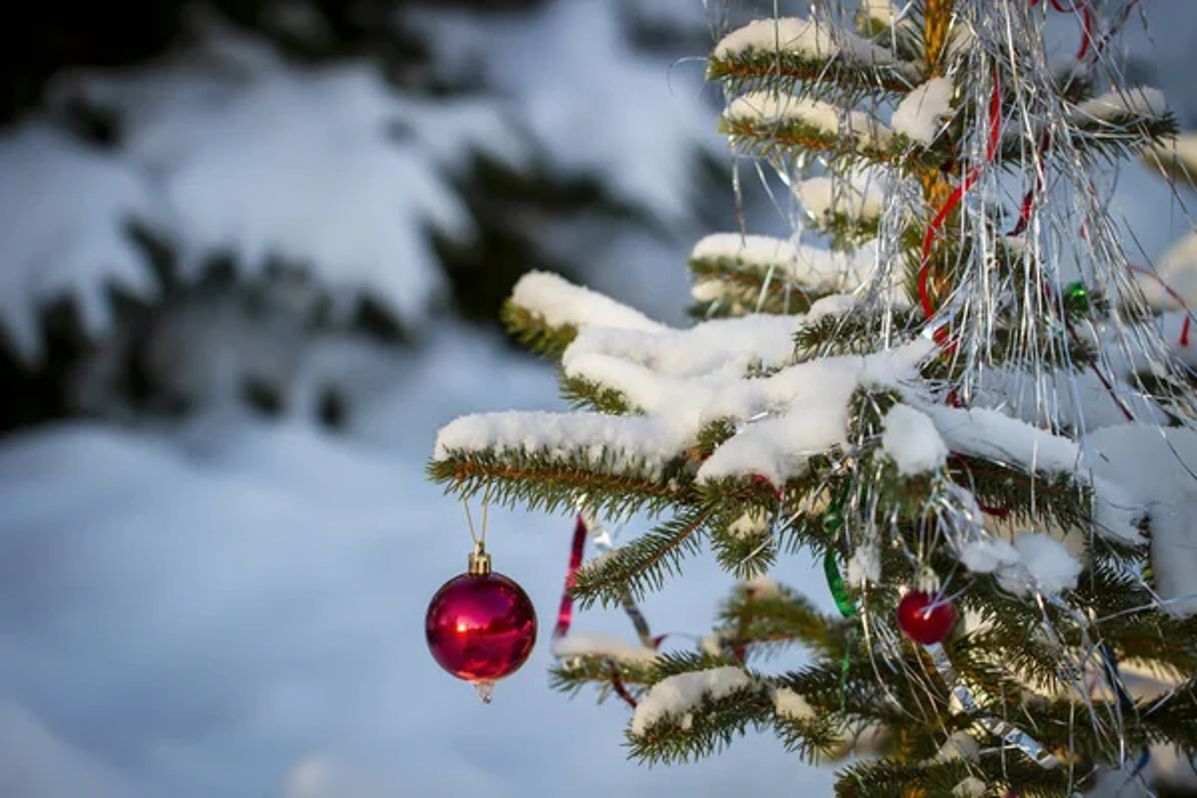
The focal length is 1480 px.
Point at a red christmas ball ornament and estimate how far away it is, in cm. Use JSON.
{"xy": [481, 625], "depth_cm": 83.1}
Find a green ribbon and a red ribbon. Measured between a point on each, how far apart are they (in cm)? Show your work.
Green ribbon: pixel (830, 555), depth ~ 77.0 cm
Red ribbon: pixel (952, 206), depth ~ 85.5 cm
Difference in the image plane ~ 21.0 cm
Depth difference = 85.5 - 77.0 = 8.5 cm
Total distance = sqrt(difference in the image plane**2 + depth difference**2) = sqrt(21.0**2 + 8.5**2) = 22.7 cm
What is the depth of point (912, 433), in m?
0.69
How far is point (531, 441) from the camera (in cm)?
77.9
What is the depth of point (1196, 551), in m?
0.77
